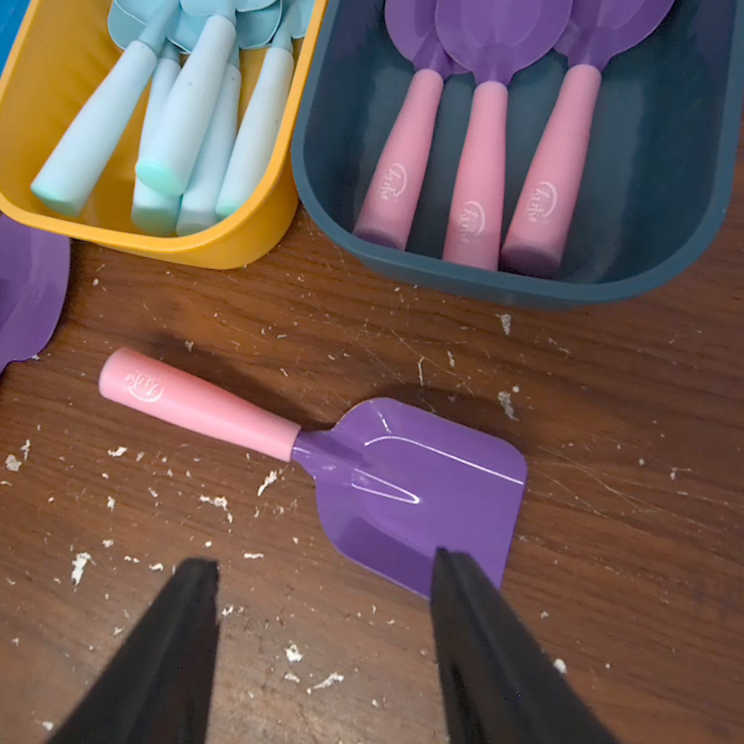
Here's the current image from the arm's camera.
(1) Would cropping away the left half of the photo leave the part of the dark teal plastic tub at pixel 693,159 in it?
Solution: Yes.
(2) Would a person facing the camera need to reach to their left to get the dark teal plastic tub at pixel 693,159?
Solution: Yes.
